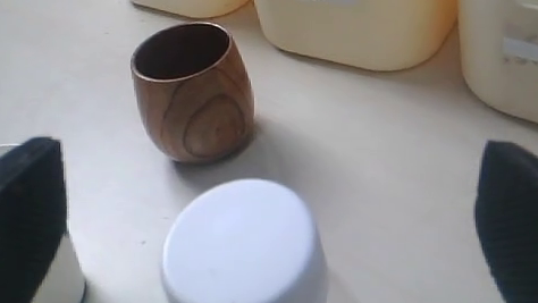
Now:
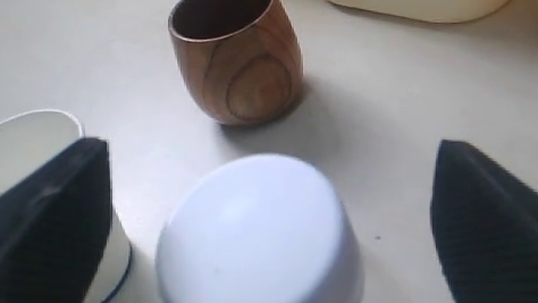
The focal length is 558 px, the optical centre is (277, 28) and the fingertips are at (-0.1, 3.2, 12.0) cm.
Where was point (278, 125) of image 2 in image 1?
[230, 163]
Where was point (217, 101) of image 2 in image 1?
[174, 139]
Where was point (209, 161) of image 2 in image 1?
[164, 198]
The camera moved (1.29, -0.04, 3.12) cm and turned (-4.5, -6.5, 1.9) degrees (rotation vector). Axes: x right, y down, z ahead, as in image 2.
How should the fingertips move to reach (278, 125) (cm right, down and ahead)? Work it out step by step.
In image 1: (230, 163)
Lens distortion: small
With the camera's turn undone = (230, 163) rotated by (4.5, 6.5, -1.9) degrees = (297, 117)
Parallax in x = 297 - 278 = 19 px
Pixels from centre = 297 - 277 = 20 px
Depth = (focal length * move right - pixels from centre * move ahead) / parallax = (558 * 1.29 - 20 * 3.12) / 19 = (719.82 - 62.4) / 19 = 657.42 / 19 = 34.6 cm
Right of the camera = (x - centre x) * depth / focal length = (278 - 277) * 34.6 / 558 = 0.1 cm
Down from the camera = (y - centre y) * depth / focal length = (125 - 28) * 34.6 / 558 = 6.0 cm
From the fingertips = (right, down, depth) - fingertips = (0.1, 6.0, 34.6) - (-0.1, 3.2, 12.0) = (0.2, 2.8, 22.6) cm
Would closing now pinch that exact spot? no
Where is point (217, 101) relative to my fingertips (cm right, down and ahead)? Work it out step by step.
In image 1: (174, 139)
Lens distortion: small
With the camera's turn undone = (174, 139) rotated by (4.5, 6.5, -1.9) degrees = (242, 95)
Parallax in x = 242 - 217 = 25 px
Pixels from centre = 242 - 277 = -35 px
Depth = (focal length * move right - pixels from centre * move ahead) / parallax = (558 * 1.29 - (-35) * 3.12) / 25 = (719.82 - (-109.2)) / 25 = 829.02 / 25 = 33.2 cm
Right of the camera = (x - centre x) * depth / focal length = (217 - 277) * 33.2 / 558 = -3.6 cm
Down from the camera = (y - centre y) * depth / focal length = (101 - 28) * 33.2 / 558 = 4.3 cm
From the fingertips = (right, down, depth) - fingertips = (-3.6, 4.3, 33.2) - (-0.1, 3.2, 12.0) = (-3.5, 1.1, 21.2) cm
Would closing now pinch that exact spot? no
